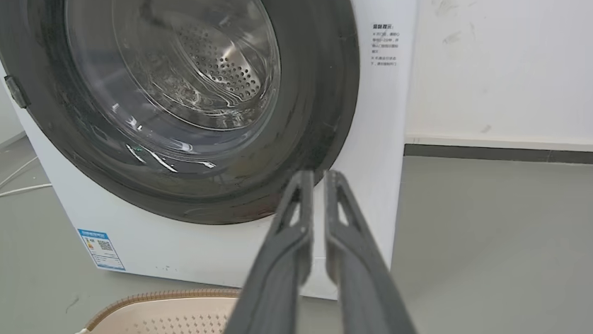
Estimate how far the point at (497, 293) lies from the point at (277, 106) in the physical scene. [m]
0.574 metres
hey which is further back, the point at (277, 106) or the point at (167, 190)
the point at (167, 190)
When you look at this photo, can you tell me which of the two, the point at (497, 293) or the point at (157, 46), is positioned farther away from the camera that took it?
the point at (497, 293)
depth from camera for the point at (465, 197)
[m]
0.917 metres
